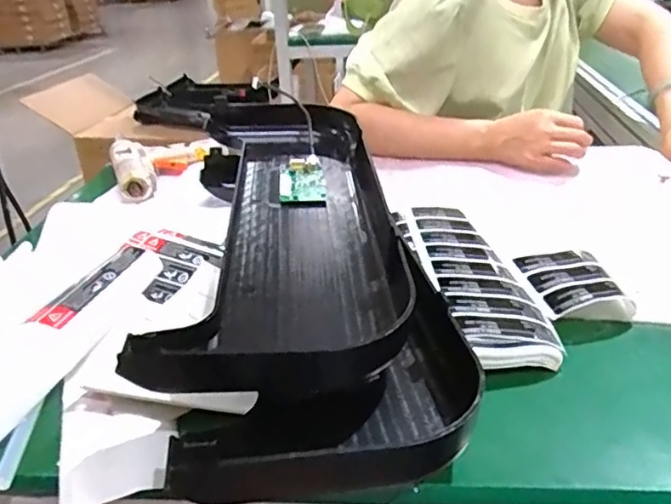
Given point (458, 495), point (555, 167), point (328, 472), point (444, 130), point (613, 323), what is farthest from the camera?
point (444, 130)

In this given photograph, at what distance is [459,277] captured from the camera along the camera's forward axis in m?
0.508

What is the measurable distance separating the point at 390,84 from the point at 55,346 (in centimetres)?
56.0

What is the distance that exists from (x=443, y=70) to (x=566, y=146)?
0.216 meters

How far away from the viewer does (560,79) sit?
37.46 inches

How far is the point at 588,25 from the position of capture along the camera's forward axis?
3.144 feet

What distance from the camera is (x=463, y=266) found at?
1.718 feet

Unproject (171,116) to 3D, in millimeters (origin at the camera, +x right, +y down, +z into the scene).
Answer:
(-623, -515, 2258)

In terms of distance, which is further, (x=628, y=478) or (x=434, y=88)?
(x=434, y=88)

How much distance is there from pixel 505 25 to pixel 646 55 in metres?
0.243

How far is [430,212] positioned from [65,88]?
2464 mm

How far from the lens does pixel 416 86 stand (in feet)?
2.805

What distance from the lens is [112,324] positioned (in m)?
0.504

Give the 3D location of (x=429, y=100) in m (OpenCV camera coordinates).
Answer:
(0.140, -0.225, 0.883)

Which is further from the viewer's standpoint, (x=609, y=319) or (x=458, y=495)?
(x=609, y=319)

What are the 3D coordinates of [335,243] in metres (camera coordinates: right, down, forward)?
(0.000, -0.008, 0.533)

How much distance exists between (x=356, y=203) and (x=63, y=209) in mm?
342

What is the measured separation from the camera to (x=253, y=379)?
36.6cm

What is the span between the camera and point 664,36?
2.905 ft

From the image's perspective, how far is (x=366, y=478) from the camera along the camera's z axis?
1.076 feet

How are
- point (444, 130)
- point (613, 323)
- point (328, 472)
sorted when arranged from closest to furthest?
point (328, 472), point (613, 323), point (444, 130)

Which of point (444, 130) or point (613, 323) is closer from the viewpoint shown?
point (613, 323)

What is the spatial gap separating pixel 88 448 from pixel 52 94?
2607 mm
